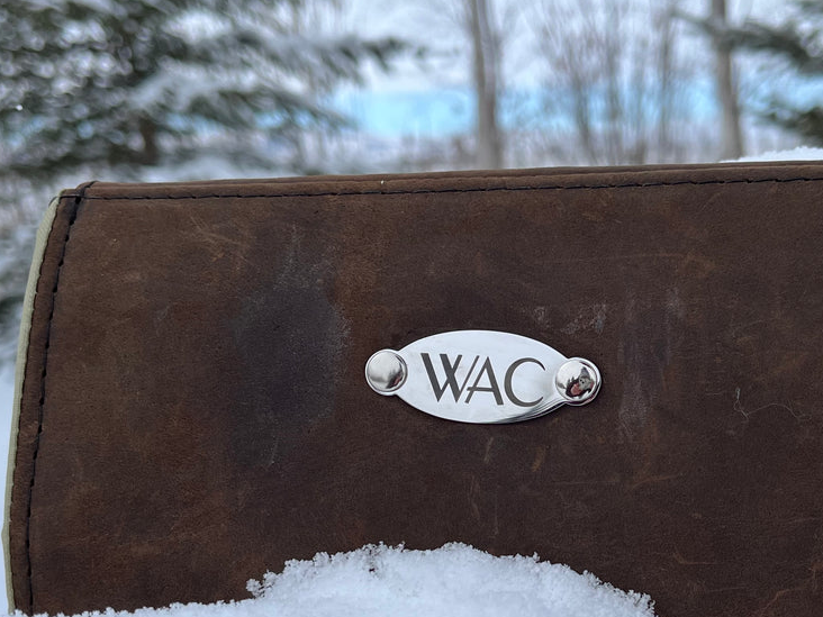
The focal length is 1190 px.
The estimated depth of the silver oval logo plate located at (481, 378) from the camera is 23.5 centimetres.
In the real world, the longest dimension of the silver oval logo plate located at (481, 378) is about 4.6 centimetres.
